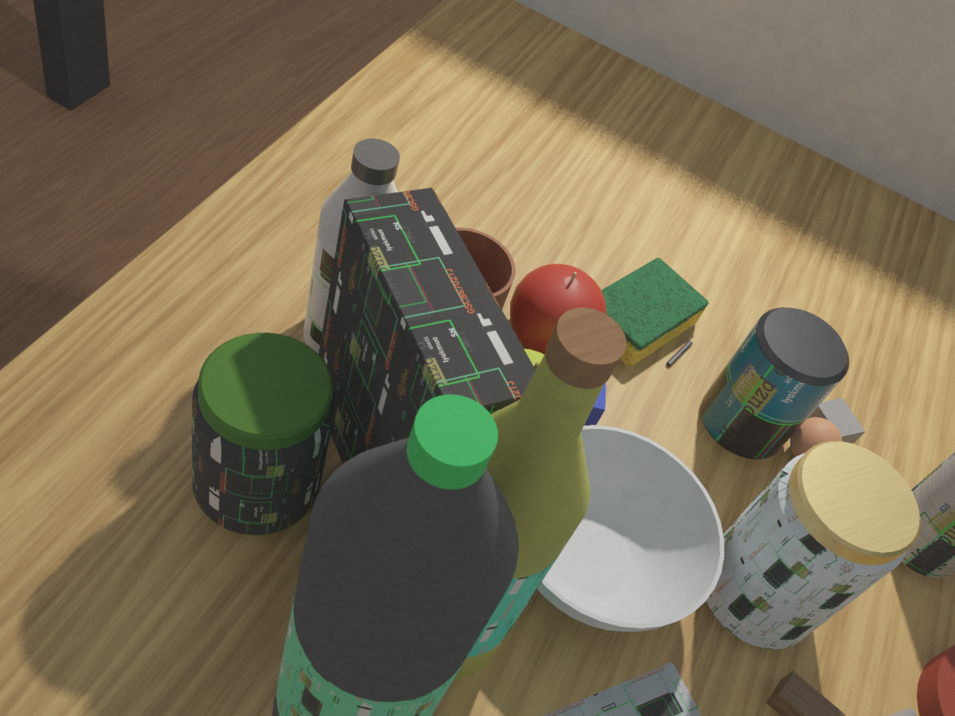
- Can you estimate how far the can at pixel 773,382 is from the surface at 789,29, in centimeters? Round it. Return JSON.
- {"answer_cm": 48}
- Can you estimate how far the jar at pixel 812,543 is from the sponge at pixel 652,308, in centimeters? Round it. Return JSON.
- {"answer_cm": 29}
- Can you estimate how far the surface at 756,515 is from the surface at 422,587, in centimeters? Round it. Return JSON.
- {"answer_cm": 33}
